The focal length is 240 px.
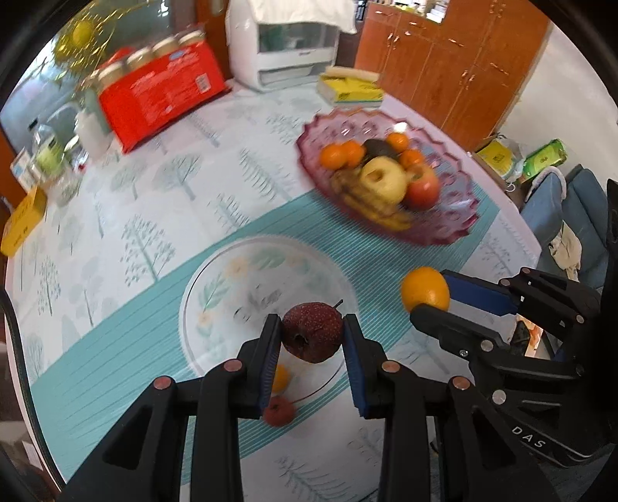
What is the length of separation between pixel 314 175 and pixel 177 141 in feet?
1.032

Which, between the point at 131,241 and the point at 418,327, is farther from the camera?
the point at 131,241

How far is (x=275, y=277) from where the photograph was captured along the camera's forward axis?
274 mm

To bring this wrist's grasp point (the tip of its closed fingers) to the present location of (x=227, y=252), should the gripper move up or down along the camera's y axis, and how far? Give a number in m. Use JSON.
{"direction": "up", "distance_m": 0.047}

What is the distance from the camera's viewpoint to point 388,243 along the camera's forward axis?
310mm

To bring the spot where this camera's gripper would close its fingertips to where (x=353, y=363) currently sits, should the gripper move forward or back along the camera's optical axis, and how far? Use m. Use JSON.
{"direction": "back", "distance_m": 0.040}

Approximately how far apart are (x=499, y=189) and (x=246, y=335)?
2.004ft

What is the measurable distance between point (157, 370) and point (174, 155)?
35.2 cm

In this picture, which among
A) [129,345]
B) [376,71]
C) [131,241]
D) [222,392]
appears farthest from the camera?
[376,71]

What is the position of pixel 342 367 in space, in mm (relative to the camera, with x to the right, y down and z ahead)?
(38, 113, 237)

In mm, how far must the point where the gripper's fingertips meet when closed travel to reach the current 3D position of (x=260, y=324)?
133

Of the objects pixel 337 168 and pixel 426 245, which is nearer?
pixel 426 245

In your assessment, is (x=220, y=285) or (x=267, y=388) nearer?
(x=267, y=388)

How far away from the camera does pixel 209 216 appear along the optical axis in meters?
0.301

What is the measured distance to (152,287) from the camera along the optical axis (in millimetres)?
251

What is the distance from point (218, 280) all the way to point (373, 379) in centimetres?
23.2

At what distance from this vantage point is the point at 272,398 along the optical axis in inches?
7.83

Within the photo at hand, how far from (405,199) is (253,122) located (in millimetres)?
323

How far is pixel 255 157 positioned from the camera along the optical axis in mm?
357

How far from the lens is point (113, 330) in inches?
8.62

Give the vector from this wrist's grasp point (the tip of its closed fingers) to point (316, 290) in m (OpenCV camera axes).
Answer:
(0.011, -0.002, 0.141)

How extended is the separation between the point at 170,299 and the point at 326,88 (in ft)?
1.729

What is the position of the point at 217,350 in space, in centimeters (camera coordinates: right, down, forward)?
(-9.7, 9.6, 23.1)

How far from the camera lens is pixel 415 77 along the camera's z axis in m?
1.319

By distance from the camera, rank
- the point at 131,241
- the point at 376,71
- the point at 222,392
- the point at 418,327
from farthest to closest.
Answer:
the point at 376,71, the point at 131,241, the point at 418,327, the point at 222,392

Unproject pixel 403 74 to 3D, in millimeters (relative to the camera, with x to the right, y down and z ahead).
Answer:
(789, -1549, 1385)

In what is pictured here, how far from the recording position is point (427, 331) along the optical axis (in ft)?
0.368
